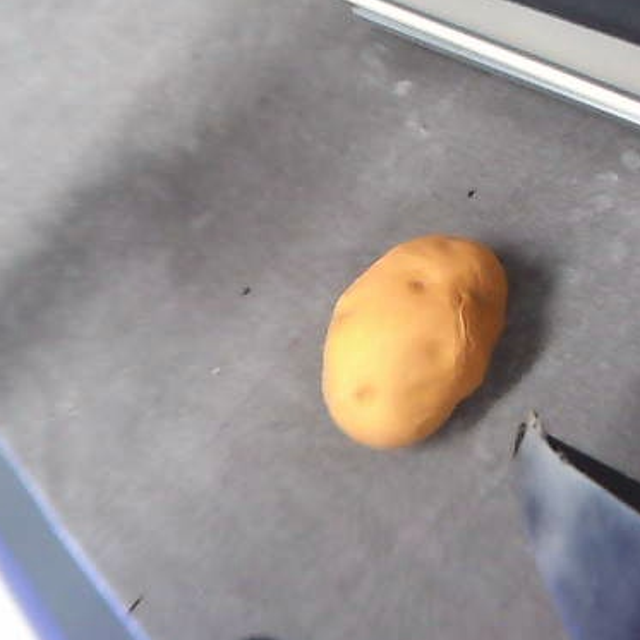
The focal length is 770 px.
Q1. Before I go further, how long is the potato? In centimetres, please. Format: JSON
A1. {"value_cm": 9.0}

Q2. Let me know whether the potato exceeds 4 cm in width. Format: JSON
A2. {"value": true}

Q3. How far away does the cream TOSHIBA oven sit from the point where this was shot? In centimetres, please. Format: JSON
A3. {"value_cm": 27.2}

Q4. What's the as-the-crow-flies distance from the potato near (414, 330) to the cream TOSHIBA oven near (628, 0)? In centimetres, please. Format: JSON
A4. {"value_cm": 13.8}

